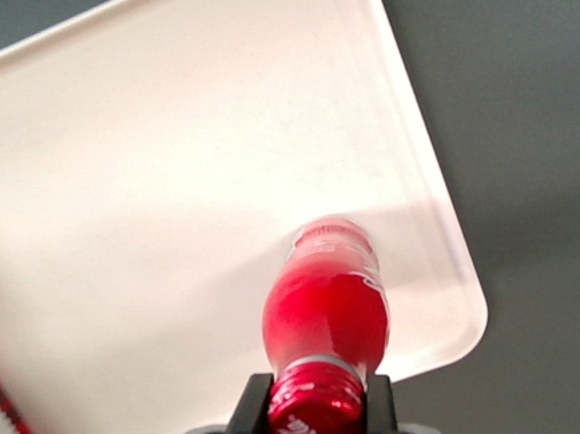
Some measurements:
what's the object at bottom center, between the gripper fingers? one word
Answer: Bottle
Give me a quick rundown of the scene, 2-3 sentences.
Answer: A red bottle with a red cap is between the black gripper fingers at the bottom of the view, over a white tray with rounded corners. The tray sits on a dark grey surface. Part of something red and white shows at the bottom left corner.
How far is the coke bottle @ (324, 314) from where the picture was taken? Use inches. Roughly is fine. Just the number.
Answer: 7
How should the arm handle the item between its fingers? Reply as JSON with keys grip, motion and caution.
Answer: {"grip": "firm but not crushing, around the cap end", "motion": "lift slowly and steadily", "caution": "avoid twisting the cap or letting it swing"}
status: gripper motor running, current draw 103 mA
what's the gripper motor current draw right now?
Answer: The gripper motor is drawing 103 mA.
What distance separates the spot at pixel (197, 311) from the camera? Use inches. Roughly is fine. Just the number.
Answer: 13
